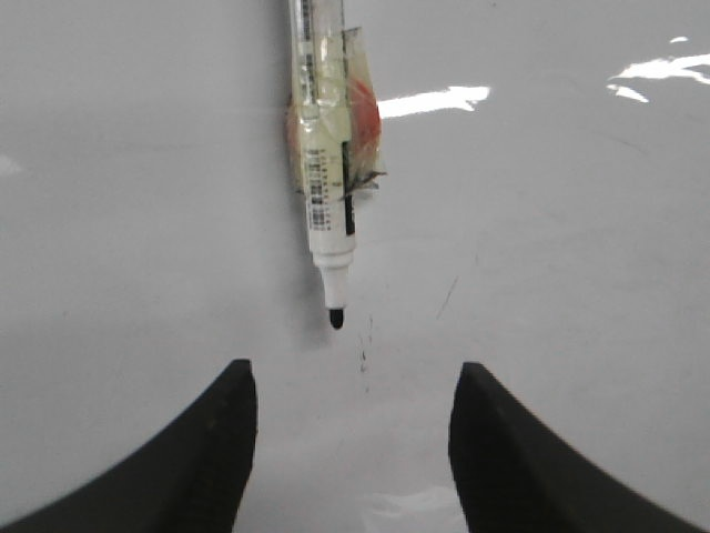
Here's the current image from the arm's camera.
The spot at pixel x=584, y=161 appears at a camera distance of 19.3 cm.
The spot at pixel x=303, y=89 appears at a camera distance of 14.9 cm.
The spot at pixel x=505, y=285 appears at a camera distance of 19.8 cm.
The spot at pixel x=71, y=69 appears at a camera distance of 16.5 cm.
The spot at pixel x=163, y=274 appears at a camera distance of 18.0 cm.
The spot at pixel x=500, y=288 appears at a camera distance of 19.8 cm.
